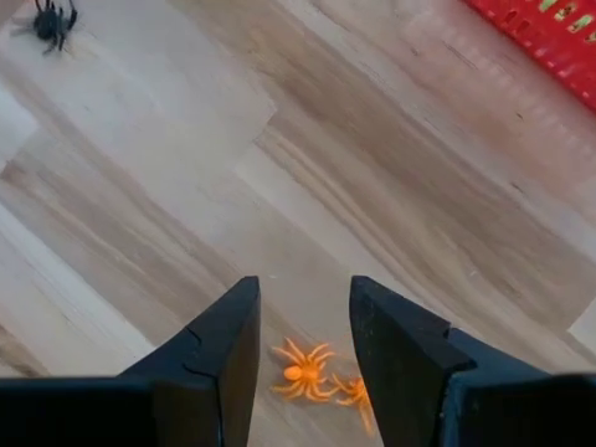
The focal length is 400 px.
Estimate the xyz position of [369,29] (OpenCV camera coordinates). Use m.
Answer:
(0.034, -0.095, 0.199)

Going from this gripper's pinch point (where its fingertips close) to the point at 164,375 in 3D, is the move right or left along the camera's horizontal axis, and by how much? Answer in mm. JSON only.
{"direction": "left", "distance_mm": 23}

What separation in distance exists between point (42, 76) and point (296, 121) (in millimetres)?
131

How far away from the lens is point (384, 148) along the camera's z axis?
0.644ft

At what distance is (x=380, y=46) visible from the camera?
0.199 meters

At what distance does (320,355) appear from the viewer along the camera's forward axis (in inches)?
7.50

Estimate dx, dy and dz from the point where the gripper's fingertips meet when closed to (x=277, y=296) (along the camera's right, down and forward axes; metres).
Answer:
(-0.014, 0.015, 0.083)

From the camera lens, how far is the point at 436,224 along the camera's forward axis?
19.5 centimetres

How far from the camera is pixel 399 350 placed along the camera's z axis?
76mm

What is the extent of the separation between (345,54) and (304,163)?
2.26 inches

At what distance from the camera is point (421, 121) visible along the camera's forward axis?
0.197 m

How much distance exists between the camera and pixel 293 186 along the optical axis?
0.195 metres

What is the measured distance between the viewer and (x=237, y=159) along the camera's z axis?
0.195m

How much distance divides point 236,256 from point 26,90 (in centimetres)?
13.7

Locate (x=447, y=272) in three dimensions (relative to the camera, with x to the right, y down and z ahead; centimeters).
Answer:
(7.0, 2.3, 19.4)

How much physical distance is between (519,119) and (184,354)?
195 millimetres

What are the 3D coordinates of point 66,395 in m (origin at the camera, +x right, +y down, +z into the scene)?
(-0.020, 0.015, 0.034)

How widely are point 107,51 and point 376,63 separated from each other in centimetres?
13.4

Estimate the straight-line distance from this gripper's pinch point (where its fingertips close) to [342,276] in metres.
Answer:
0.085

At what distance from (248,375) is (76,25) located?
0.203 m

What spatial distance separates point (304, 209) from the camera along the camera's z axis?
195 mm

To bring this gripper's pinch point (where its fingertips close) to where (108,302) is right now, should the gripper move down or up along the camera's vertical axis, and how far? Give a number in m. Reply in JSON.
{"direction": "down", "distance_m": 0.019}
